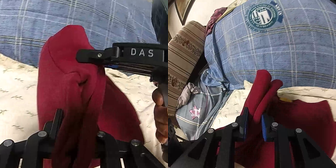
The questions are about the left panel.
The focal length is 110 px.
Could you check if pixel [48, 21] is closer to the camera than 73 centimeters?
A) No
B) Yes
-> B
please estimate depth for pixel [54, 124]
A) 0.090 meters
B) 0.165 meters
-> A
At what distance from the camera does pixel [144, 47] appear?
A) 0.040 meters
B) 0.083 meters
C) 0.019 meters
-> B
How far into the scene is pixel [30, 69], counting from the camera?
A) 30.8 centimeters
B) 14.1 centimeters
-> A
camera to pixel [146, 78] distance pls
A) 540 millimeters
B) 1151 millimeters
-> A
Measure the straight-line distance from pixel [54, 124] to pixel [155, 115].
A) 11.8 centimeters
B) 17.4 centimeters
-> A
